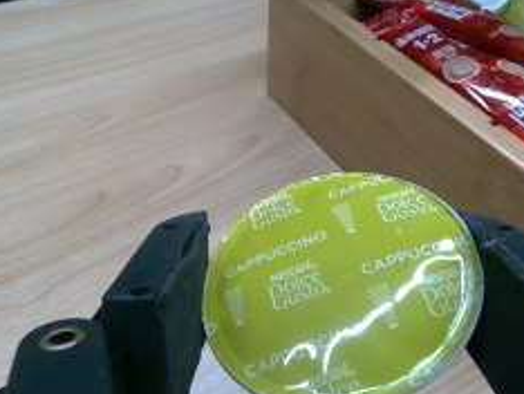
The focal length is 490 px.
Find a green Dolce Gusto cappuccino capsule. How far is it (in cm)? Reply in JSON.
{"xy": [343, 296], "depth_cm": 7.6}
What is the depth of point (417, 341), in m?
0.071
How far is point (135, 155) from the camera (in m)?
0.271
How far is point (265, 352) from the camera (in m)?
0.074
